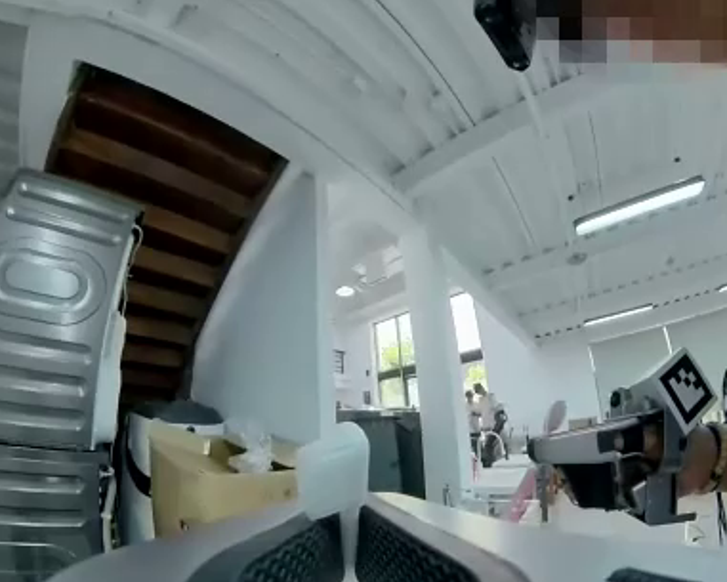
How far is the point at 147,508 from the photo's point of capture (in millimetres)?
882

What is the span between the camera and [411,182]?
79.45 inches

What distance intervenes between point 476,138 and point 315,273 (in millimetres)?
1333

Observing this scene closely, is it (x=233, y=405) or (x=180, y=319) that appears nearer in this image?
(x=233, y=405)

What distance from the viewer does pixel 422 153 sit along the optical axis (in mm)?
2001

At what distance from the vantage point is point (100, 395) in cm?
59.9

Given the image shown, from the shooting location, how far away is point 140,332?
1794 millimetres

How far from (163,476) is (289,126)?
1633 mm

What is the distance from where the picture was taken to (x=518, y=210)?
2.517m

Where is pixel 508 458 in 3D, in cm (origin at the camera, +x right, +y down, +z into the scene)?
(161.4, 172.9, 259.9)

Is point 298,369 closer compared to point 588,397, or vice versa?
point 298,369

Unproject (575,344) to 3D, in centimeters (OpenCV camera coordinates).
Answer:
(441.0, 91.3, 526.1)

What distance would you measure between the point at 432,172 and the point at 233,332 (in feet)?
5.714

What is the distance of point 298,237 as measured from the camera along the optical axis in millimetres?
1659

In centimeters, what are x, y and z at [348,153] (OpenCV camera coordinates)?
(-8.0, -80.9, 167.6)

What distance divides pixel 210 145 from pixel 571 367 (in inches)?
262.74

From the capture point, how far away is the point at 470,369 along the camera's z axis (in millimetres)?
5482

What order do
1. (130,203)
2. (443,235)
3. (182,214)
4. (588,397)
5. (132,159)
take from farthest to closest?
(588,397) → (443,235) → (182,214) → (132,159) → (130,203)

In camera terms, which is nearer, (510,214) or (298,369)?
(298,369)

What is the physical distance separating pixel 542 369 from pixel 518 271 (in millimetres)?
3330

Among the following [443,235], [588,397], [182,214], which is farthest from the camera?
[588,397]

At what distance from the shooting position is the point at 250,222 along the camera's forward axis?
1.845m

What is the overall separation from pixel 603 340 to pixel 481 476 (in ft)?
16.868
